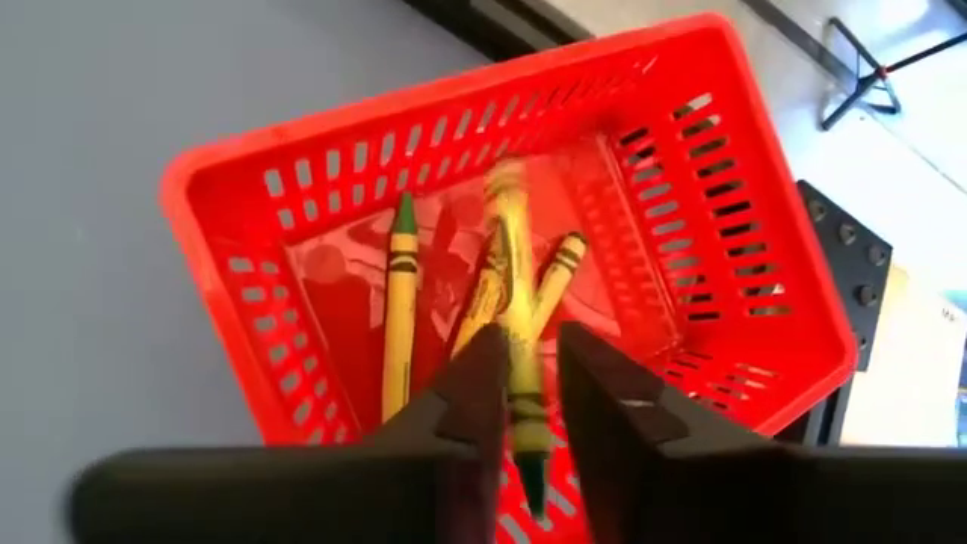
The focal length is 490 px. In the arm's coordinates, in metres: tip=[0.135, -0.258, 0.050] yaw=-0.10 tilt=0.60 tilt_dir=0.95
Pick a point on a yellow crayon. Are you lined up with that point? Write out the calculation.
Yellow crayon: at (488, 292)
Where the gripper would land if lowered straight down: (456, 353)
Offset right in the image: about 0.006 m
Offset up in the image: about 0.019 m
Image right, in the arm's axes = (cos(yaw), sin(yaw)) = (cos(-0.10), sin(-0.10)) = (0.995, -0.100)
Image up, in the arm's axes = (-sin(yaw), cos(yaw)) = (0.100, 0.995)
Move = offset right * image right + offset up * image up = 0.006 * (0.995, -0.100) + 0.019 * (0.100, 0.995) = (0.008, 0.018) m
Goal = tip + move = (0.135, -0.258) + (0.008, 0.018) = (0.143, -0.240) m
Distance to move = sqrt(0.008^2 + 0.018^2) = 0.01970 m
Lined up (within 0.02 m)? 0.01970 < 0.02, so yes
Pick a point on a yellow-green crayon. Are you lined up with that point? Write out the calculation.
Yellow-green crayon: at (404, 244)
Where the gripper would land if lowered straight down: (456, 353)
Offset right in the image: about -0.020 m
Offset up in the image: about 0.032 m
Image right, in the arm's axes = (cos(yaw), sin(yaw)) = (cos(-0.10), sin(-0.10)) = (0.995, -0.100)
Image up, in the arm's axes = (-sin(yaw), cos(yaw)) = (0.100, 0.995)
Move = offset right * image right + offset up * image up = -0.020 * (0.995, -0.100) + 0.032 * (0.100, 0.995) = (-0.017, 0.034) m
Goal = tip + move = (0.135, -0.258) + (-0.017, 0.034) = (0.118, -0.224) m
Distance to move = sqrt((-0.017)^2 + 0.034^2) = 0.038 m
Lined up (within 0.02 m)? 0.038 >= 0.02, so no
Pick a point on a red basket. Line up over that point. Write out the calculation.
Red basket: at (650, 88)
Where the gripper would land if lowered straight down: (456, 353)
Offset right in the image: about 0.056 m
Offset up in the image: about 0.087 m
Image right, in the arm's axes = (cos(yaw), sin(yaw)) = (cos(-0.10), sin(-0.10)) = (0.995, -0.100)
Image up, in the arm's axes = (-sin(yaw), cos(yaw)) = (0.100, 0.995)
Move = offset right * image right + offset up * image up = 0.056 * (0.995, -0.100) + 0.087 * (0.100, 0.995) = (0.064, 0.081) m
Goal = tip + move = (0.135, -0.258) + (0.064, 0.081) = (0.199, -0.177) m
Distance to move = sqrt(0.064^2 + 0.081^2) = 0.103 m
Already lined up (within 0.02 m)? 0.103 >= 0.02, so no
